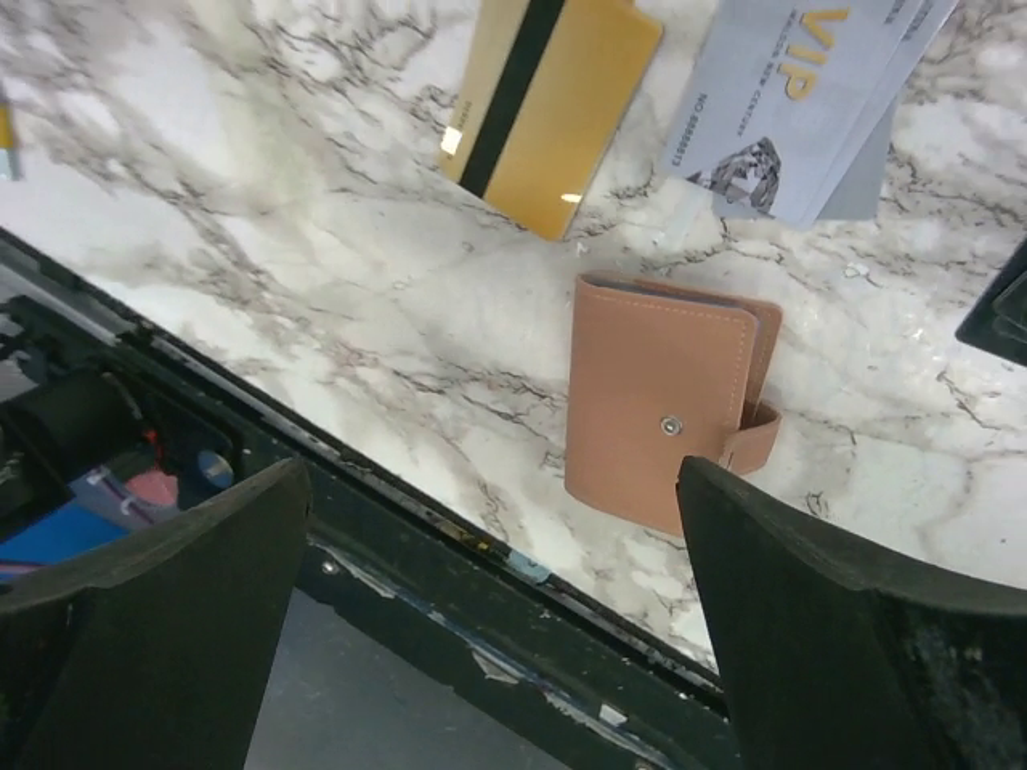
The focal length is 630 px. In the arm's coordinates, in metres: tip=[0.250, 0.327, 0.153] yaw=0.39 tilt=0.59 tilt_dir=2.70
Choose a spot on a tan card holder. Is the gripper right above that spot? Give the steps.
Tan card holder: pixel (668, 360)
Where the gripper would land: (617, 325)
Error right in the image: about 0.021 m
Error up in the image: about -0.010 m
Image right, in the arm's axes = (cos(yaw), sin(yaw)) = (cos(0.39), sin(0.39)) = (0.925, 0.380)
Image up, in the arm's axes = (-sin(yaw), cos(yaw)) = (-0.380, 0.925)
Move = error right * image right + error up * image up = 0.021 * (0.925, 0.380) + (-0.010) * (-0.380, 0.925) = (0.023, -0.001) m
Target = tip + move = (0.250, 0.327) + (0.023, -0.001) = (0.273, 0.326) m
Distance to move = sqrt(0.023^2 + (-0.001)^2) = 0.023 m
Lined up (within 0.02 m)? 0.023 >= 0.02, so no
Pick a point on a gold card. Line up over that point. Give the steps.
Gold card: pixel (554, 71)
Where the gripper would land: (617, 325)
Error right in the image: about -0.035 m
Error up in the image: about 0.087 m
Image right, in the arm's axes = (cos(yaw), sin(yaw)) = (cos(0.39), sin(0.39)) = (0.925, 0.380)
Image up, in the arm's axes = (-sin(yaw), cos(yaw)) = (-0.380, 0.925)
Move = error right * image right + error up * image up = -0.035 * (0.925, 0.380) + 0.087 * (-0.380, 0.925) = (-0.065, 0.067) m
Target = tip + move = (0.250, 0.327) + (-0.065, 0.067) = (0.185, 0.394) m
Distance to move = sqrt((-0.065)^2 + 0.067^2) = 0.093 m
Lined up already (within 0.02 m)? 0.093 >= 0.02, so no
